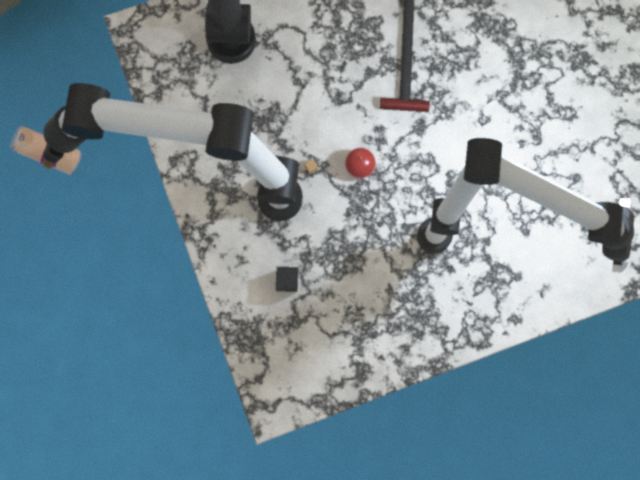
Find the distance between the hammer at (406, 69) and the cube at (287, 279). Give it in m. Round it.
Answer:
0.6
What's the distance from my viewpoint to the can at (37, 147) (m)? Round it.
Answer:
2.0
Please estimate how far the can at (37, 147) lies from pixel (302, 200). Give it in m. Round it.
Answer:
0.6
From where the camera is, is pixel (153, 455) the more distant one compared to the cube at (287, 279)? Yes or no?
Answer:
yes
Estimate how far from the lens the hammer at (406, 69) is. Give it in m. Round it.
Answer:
2.3
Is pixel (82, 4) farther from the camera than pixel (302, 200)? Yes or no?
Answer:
yes
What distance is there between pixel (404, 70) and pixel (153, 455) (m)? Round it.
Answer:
1.2
